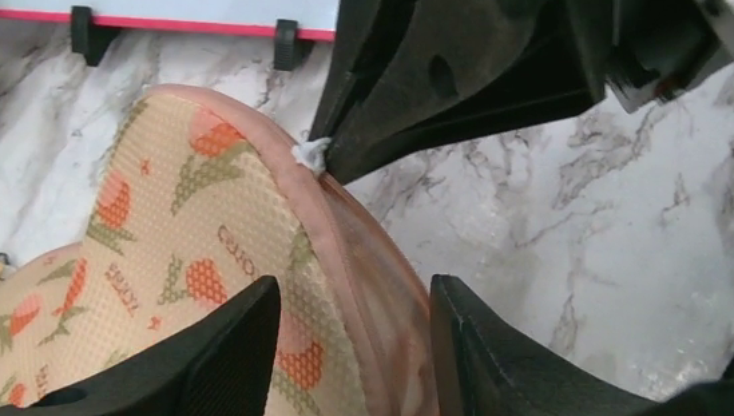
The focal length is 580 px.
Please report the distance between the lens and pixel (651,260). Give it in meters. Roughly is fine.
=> 0.31 meters.
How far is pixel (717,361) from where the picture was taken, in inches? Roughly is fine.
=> 11 inches.
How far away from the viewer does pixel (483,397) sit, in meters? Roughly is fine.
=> 0.09 meters.
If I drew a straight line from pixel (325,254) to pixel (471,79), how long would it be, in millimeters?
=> 66 millimeters.
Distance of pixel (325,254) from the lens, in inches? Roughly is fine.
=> 6 inches.
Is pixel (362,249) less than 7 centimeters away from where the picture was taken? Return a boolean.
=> False
